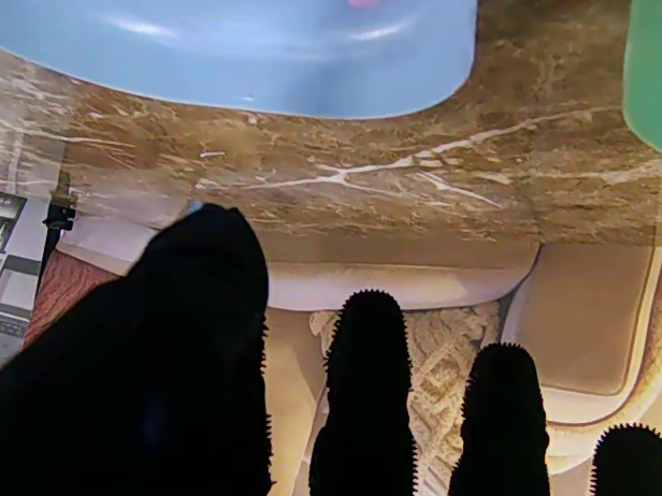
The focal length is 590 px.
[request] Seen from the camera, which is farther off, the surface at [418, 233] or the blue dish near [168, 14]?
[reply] the surface at [418, 233]
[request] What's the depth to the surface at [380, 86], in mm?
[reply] approximately 165 millimetres
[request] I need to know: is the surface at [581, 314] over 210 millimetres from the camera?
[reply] yes
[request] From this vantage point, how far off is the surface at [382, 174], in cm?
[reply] approximately 33.3 centimetres
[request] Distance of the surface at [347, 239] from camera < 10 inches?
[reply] no
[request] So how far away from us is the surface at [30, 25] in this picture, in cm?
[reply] approximately 16.0 centimetres
